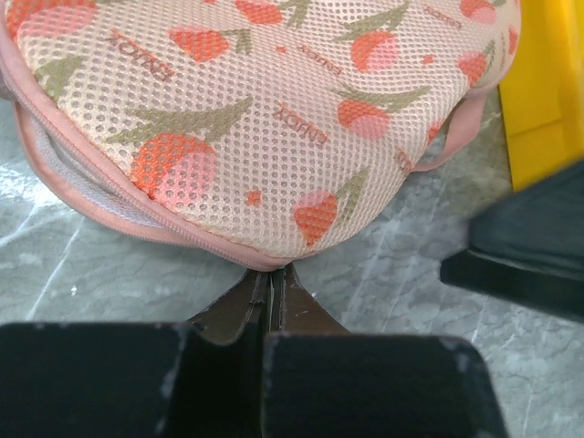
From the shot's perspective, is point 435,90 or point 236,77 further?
point 435,90

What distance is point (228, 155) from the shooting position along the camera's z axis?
11.4cm

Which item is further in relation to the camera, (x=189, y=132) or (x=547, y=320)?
(x=547, y=320)

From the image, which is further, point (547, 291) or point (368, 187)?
point (547, 291)

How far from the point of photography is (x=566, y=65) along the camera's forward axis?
23.4cm

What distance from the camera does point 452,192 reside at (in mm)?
263

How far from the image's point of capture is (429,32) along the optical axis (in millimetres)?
168

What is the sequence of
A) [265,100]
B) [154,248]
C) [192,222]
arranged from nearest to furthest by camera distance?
1. [192,222]
2. [265,100]
3. [154,248]

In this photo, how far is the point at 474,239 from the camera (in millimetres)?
108

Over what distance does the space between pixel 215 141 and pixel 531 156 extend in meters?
0.257

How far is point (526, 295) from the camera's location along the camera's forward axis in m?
0.168

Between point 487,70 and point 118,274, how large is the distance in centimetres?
21.0

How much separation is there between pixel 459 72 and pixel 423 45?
2.1 cm

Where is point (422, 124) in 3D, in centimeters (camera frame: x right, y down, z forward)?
(5.7, -4.2, 15.4)

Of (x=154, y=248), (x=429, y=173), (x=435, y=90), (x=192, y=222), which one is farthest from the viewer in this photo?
(x=429, y=173)

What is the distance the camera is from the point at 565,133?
0.783ft

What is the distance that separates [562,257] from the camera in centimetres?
10.0

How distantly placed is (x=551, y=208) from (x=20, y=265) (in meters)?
0.206

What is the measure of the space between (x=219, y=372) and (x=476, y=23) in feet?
0.662

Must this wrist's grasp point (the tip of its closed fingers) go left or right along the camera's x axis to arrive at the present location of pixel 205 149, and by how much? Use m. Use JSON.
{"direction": "left", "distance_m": 0.021}

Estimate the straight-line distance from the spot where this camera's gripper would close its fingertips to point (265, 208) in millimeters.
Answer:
40

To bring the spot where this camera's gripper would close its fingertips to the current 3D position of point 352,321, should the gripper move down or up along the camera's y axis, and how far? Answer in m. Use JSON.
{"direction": "down", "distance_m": 0.044}

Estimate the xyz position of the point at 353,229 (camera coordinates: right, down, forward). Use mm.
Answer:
(25, 3, 141)

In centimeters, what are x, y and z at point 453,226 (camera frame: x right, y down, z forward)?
(11.9, 0.4, 26.0)

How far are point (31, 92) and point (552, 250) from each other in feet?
0.501

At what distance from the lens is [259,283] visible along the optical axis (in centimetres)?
10.9

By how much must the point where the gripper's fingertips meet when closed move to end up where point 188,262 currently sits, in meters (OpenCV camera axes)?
(-0.047, 0.004, 0.037)
